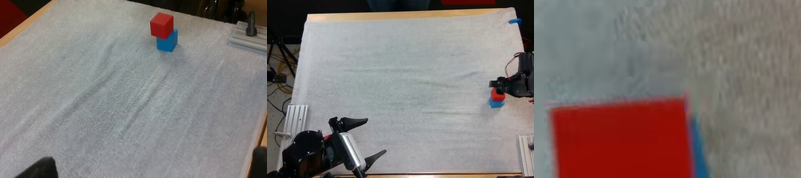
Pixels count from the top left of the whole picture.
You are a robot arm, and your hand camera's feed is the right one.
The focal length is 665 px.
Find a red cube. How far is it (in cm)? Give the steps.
Pixel: (623, 167)
Opposite edges: (557, 174), (692, 164)
Apparent span = sqrt((692 - 557)^2 + (174 - 164)^2) = 135 px
Actual span ≈ 3.7 cm
Distance from the camera = focal length * actual span / apparent span = 665 * 3.7 / 135 = 18.2 cm
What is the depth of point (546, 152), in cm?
25.6
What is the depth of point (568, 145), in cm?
18.0
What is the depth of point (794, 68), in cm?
24.4
